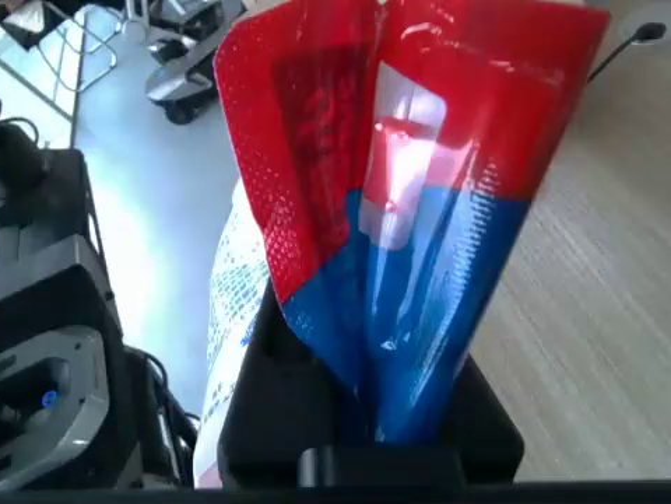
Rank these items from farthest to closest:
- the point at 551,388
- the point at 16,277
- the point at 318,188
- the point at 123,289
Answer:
1. the point at 123,289
2. the point at 16,277
3. the point at 551,388
4. the point at 318,188

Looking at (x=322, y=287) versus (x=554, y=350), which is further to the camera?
(x=554, y=350)

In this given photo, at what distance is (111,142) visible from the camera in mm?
2414

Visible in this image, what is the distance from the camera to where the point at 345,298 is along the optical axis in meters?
0.07

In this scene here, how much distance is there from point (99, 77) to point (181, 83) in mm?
1370

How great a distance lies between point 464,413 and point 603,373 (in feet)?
1.08

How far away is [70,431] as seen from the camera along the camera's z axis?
0.36 metres

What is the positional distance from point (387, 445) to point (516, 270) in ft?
1.23

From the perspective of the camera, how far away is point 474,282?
61 millimetres

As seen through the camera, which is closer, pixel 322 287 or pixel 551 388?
pixel 322 287

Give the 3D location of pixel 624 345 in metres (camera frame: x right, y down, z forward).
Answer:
(0.211, 0.068, 0.353)

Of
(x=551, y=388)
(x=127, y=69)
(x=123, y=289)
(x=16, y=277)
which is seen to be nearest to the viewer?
(x=551, y=388)

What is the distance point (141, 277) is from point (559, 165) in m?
1.69

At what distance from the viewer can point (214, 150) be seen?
2001 mm

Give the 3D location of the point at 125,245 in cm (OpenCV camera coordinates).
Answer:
(-92.4, -2.7, 193.4)

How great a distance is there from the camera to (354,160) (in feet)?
0.22

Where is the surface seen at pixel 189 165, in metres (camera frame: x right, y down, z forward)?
(-0.660, -0.388, 2.016)

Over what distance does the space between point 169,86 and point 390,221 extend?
2.13 meters

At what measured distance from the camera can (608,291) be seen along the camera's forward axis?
0.37 metres

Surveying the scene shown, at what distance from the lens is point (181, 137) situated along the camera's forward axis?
215.9 centimetres

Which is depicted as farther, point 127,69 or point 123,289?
point 127,69

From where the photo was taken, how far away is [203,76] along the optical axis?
1.94m

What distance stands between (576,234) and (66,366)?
47.1cm
